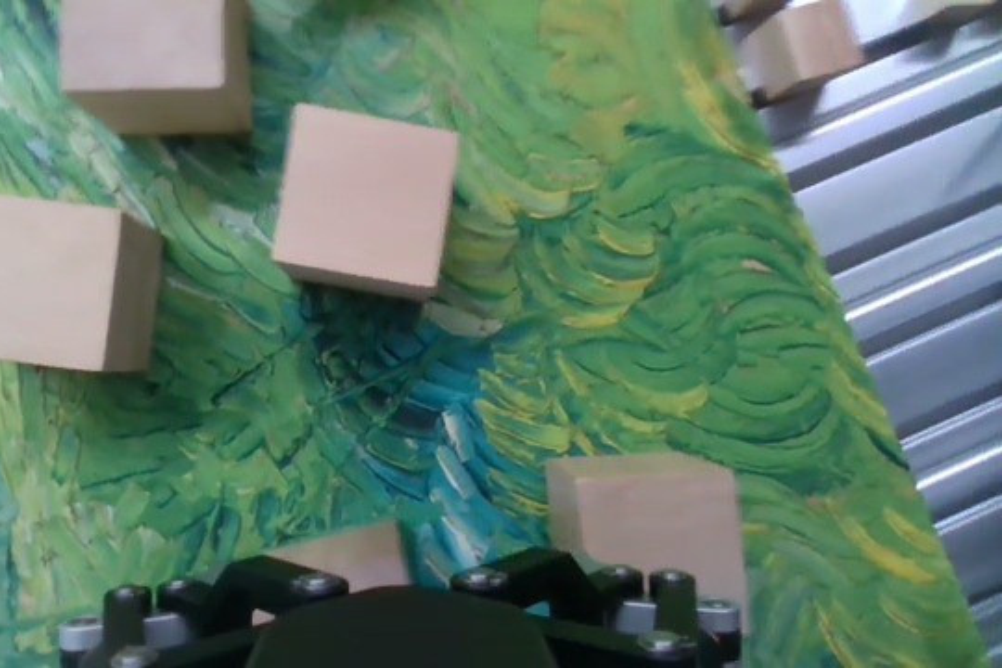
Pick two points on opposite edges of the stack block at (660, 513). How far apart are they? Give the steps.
Physical size ≈ 7.6 cm
Opposite edges: (547, 477), (741, 540)
Size in the image = √((741 − 547)² + (540 − 477)²) = 204 px
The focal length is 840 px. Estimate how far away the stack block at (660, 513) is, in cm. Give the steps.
Depth = focal length × physical size ÷ size in the image = 840 × 7.6 ÷ 204 = 31.3 cm
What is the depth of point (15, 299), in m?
0.295
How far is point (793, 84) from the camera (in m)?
0.353
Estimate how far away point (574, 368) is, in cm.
36.2
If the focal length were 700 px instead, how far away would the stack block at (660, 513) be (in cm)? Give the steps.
Depth = focal length × physical size ÷ size in the image = 700 × 7.6 ÷ 204 = 26.1 cm
